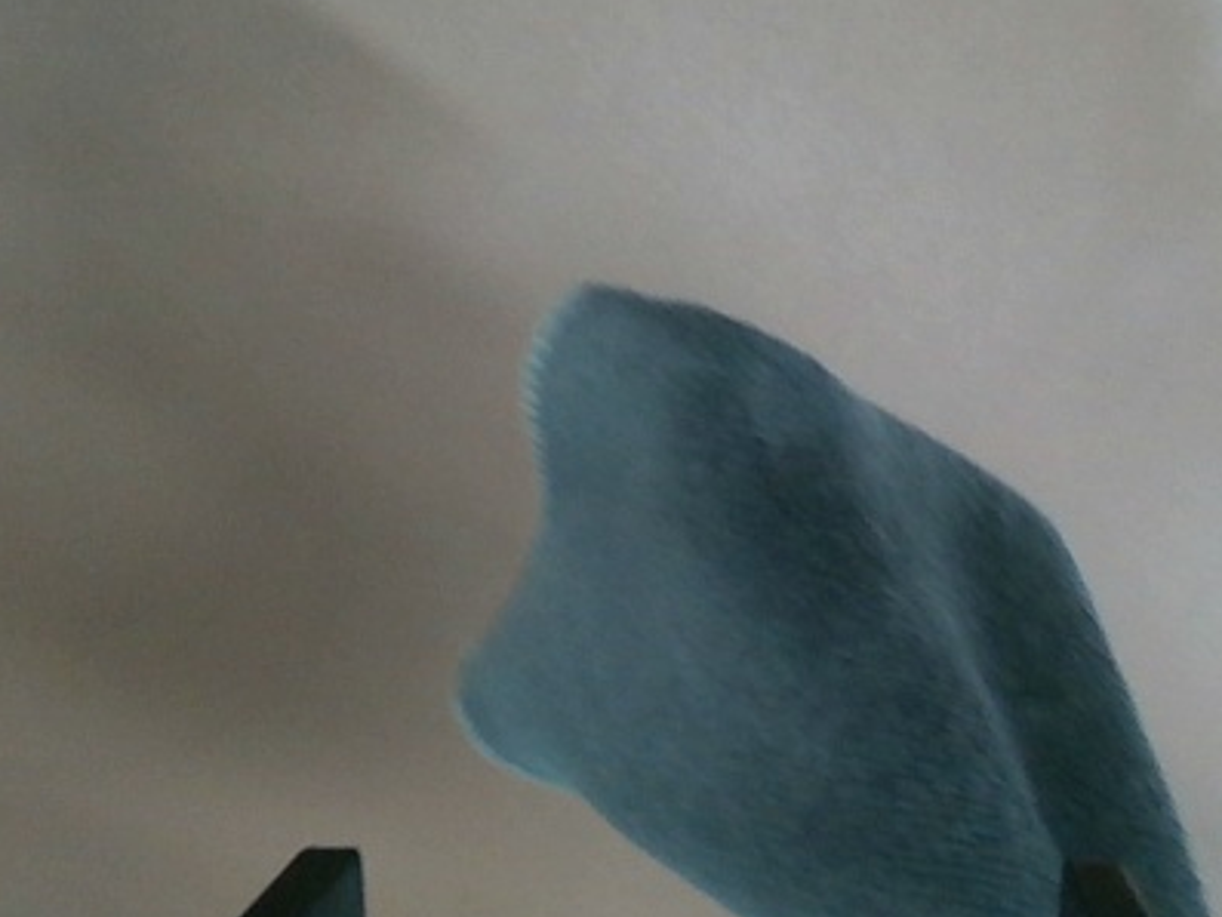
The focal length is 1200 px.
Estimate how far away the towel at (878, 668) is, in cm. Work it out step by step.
Actual size ≈ 8.4 cm
Edge pixels: (699, 887), (1020, 498)
Size in the image = √((1020 - 699)² + (887 - 498)²) = 504 px
Distance = focal length · actual size / size in the image = 1200 · 8.4 / 504 = 20.0 cm
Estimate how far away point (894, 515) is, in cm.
19.4
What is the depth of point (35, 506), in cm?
47.4
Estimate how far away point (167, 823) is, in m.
0.562
